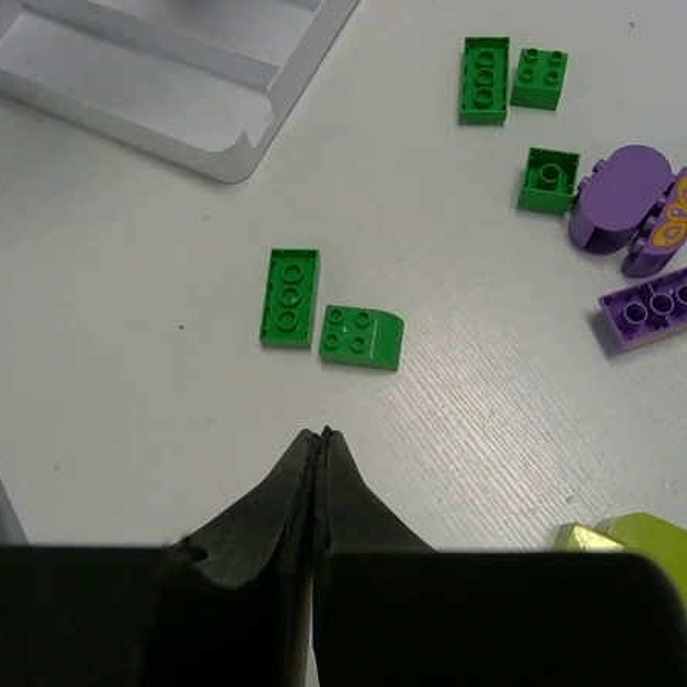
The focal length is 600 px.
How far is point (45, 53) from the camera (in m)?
0.479
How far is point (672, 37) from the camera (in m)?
0.417
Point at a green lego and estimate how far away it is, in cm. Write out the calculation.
Location: (361, 337)
Edges: (321, 332), (401, 342)
Apparent size = √((401 − 321)² + (342 − 332)²) = 81 px
Actual size ≈ 4.9 cm
Distance from the camera = focal length × actual size ÷ apparent size = 600 × 4.9 ÷ 81 = 36.3 cm
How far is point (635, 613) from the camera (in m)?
0.032
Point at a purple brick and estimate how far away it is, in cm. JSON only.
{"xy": [672, 303], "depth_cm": 34.2}
